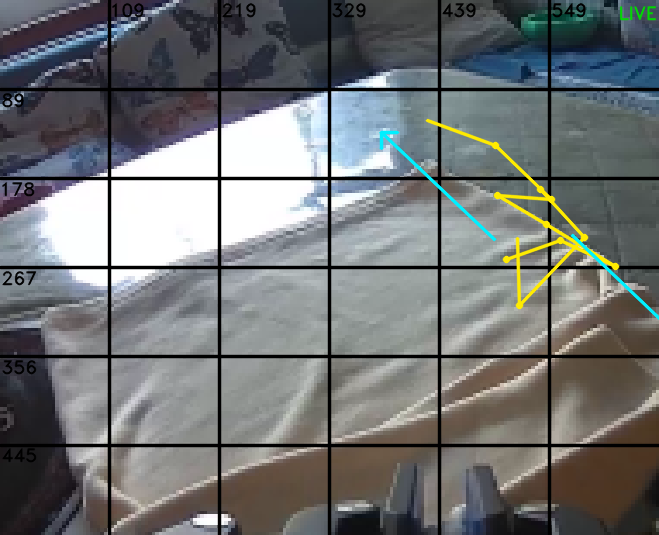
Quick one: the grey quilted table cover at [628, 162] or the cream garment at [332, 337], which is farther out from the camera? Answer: The grey quilted table cover, by depth.
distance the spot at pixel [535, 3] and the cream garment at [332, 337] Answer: ~91.9 inches
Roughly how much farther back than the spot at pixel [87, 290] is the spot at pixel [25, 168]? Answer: Roughly 45.3 inches.
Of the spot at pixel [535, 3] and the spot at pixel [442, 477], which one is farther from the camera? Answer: That's the spot at pixel [535, 3].
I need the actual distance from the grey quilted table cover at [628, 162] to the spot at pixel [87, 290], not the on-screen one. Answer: Roughly 15.5 inches.
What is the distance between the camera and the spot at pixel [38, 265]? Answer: I'd say 18.5 inches.
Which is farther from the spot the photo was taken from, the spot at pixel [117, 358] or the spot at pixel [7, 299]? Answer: The more distant is the spot at pixel [7, 299].
